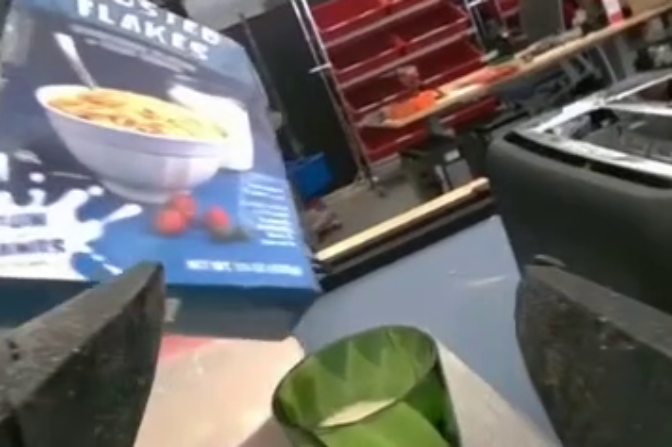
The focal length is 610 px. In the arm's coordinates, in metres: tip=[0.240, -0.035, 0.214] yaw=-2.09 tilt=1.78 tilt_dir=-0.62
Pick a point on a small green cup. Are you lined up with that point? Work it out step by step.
Small green cup: pixel (380, 427)
Where the gripper would land if lowered straight down: below the picture
Gap right in the picture ≈ -0.012 m
Gap up in the picture ≈ 0.162 m
Picture right, in the arm's axes = (cos(yaw), sin(yaw)) = (cos(-2.09), sin(-2.09)) = (-0.496, -0.868)
Picture up, in the arm's axes = (-sin(yaw), cos(yaw)) = (0.868, -0.496)
Move = gap right × picture right + gap up × picture up = -0.012 × (-0.496, -0.868) + 0.162 × (0.868, -0.496) = (0.147, -0.070) m
Goal = tip + move = (0.240, -0.035) + (0.147, -0.070) = (0.387, -0.105) m
Length of the move = √(0.147² + (-0.070)²) = 0.163 m
Lined up (within 0.02 m)? 0.163 ≥ 0.02, so no
